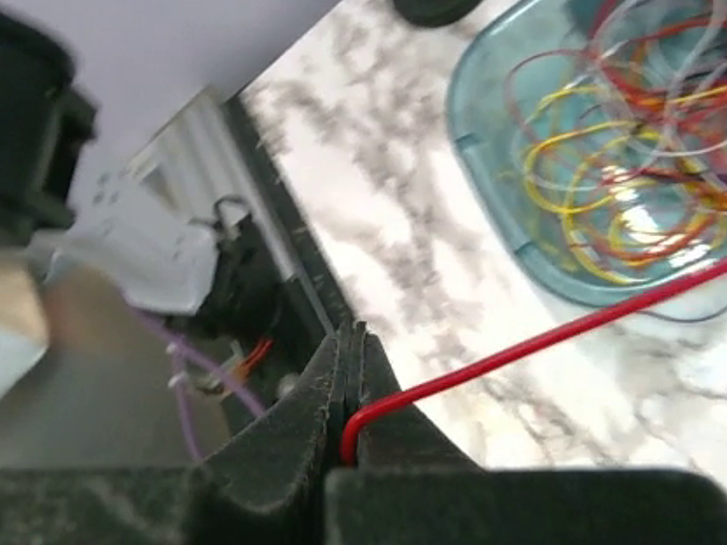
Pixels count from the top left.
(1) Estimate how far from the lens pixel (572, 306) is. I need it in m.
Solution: 0.508
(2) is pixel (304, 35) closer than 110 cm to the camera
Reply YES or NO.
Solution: YES
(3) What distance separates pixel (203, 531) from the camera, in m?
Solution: 0.040
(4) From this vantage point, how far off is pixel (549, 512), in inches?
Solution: 1.3
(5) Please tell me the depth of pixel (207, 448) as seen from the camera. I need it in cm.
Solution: 64.4
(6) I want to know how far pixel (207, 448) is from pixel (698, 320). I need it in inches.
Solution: 17.2
